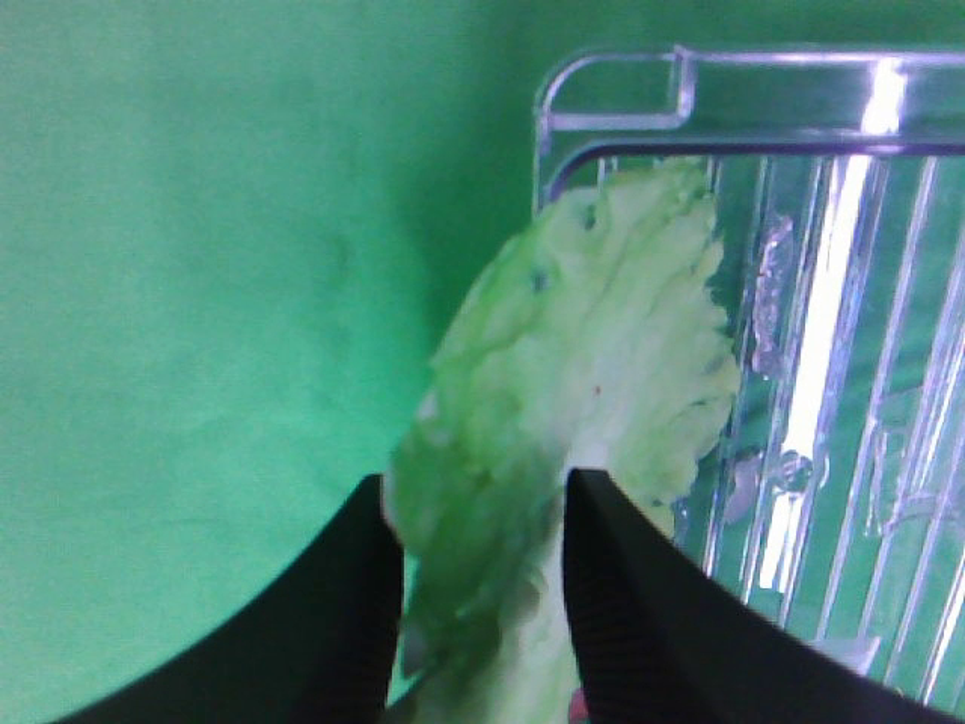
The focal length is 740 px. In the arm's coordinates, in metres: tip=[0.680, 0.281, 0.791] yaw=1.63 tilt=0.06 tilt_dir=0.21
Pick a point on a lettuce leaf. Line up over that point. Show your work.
Lettuce leaf: pixel (588, 377)
Where the gripper would land: (479, 524)
Error right in the picture ≈ 0.017 m
Error up in the picture ≈ 0.022 m
Picture right, in the arm's axes = (cos(yaw), sin(yaw)) = (cos(1.63), sin(1.63)) = (-0.059, 0.998)
Picture up, in the arm's axes = (-sin(yaw), cos(yaw)) = (-0.998, -0.059)
Move = error right * picture right + error up * picture up = 0.017 * (-0.059, 0.998) + 0.022 * (-0.998, -0.059) = (-0.023, 0.016) m
New position = tip + move = (0.680, 0.281) + (-0.023, 0.016) = (0.657, 0.297) m
Distance to move = sqrt((-0.023)^2 + 0.016^2) = 0.028 m
Already lined up (within 0.02 m)? 0.028 >= 0.02, so no
